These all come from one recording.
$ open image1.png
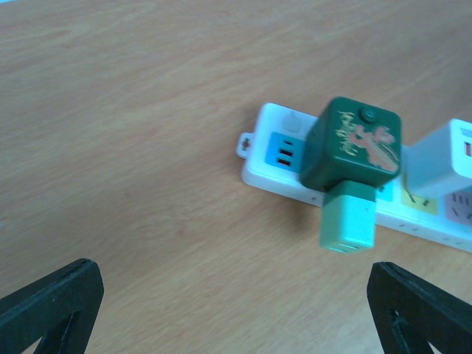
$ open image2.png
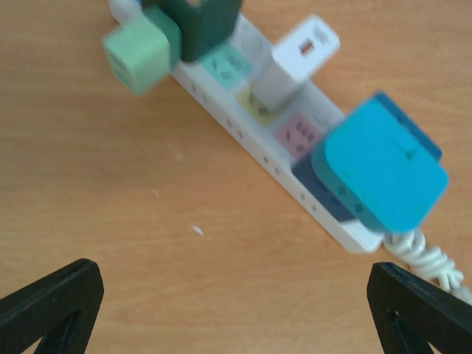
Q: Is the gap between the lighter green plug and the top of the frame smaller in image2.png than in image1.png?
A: yes
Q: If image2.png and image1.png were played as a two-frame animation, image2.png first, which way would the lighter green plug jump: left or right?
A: right
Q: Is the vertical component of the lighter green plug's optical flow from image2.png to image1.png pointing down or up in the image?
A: down
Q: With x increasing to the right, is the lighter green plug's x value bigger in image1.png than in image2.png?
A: yes
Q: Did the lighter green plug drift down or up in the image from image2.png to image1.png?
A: down
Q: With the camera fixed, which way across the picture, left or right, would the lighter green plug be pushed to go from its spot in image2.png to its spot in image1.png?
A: right
